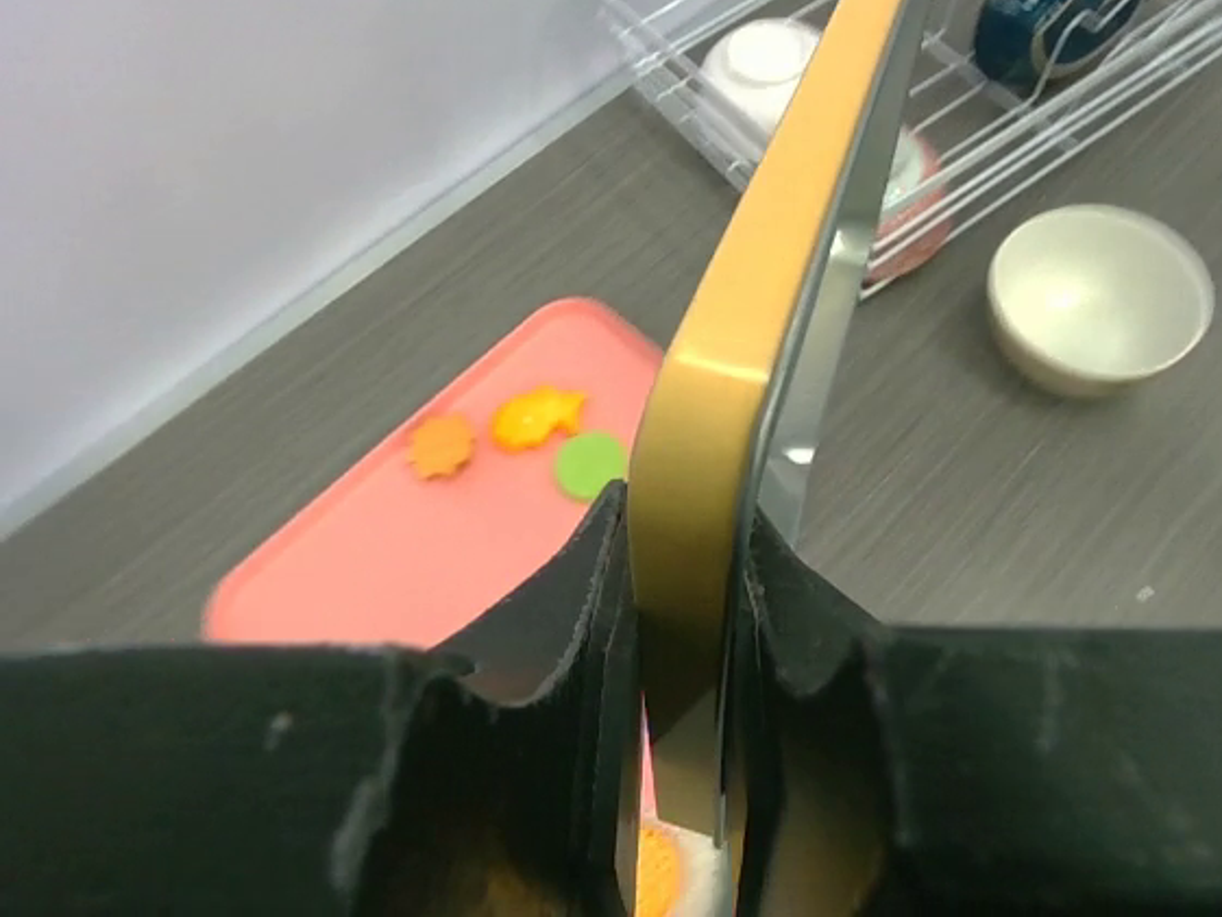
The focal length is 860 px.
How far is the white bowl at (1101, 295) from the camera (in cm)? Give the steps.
True size ~ 12.2 cm
Opposite edges: (998, 335), (1196, 255)
Size in the image = sqrt((1196 - 998)**2 + (335 - 255)**2) = 214 px
Depth = focal length * true size / size in the image = 860 * 12.2 / 214 = 49.0 cm
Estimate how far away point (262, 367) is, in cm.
58.6
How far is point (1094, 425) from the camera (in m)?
0.504
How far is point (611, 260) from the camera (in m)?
0.600
